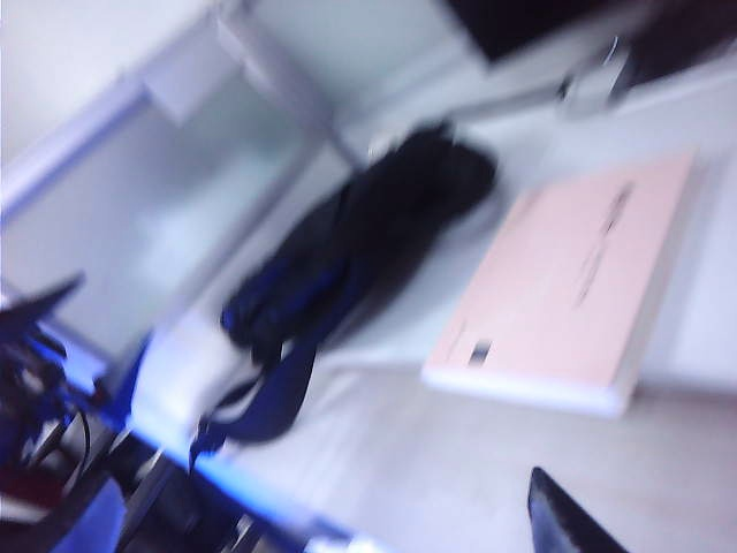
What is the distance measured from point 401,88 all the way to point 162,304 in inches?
20.31

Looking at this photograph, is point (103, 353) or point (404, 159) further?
point (103, 353)

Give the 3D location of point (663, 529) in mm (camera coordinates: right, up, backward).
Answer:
(162, -143, -294)

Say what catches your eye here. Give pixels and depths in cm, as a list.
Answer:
- book [570, 282]: 37.9 cm

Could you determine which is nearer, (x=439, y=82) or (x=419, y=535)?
(x=419, y=535)

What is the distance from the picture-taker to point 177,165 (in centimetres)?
87.3

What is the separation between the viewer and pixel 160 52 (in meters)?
0.852

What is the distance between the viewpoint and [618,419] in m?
0.359

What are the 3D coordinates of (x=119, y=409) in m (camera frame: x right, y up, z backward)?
(-0.235, -0.124, -0.484)

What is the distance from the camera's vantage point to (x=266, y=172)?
97.2 centimetres

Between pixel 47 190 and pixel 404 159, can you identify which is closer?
pixel 404 159

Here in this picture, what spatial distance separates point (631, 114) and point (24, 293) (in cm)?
78.5

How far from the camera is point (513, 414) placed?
425 millimetres

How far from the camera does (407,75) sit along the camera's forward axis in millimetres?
840

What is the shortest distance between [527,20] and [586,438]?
16.51 inches

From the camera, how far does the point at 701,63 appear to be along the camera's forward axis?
1.556ft

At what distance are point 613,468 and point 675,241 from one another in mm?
157

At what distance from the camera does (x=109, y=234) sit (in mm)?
802
